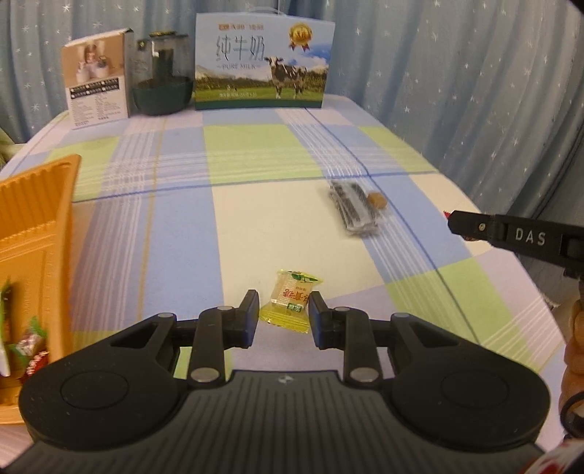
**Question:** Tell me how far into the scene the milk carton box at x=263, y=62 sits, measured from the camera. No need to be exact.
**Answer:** ~46 cm

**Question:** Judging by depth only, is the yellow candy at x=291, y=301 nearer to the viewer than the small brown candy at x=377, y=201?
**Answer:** Yes

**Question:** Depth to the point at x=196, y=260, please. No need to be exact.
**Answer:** ~24 cm

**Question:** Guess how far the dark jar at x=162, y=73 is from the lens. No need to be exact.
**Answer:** ~42 cm

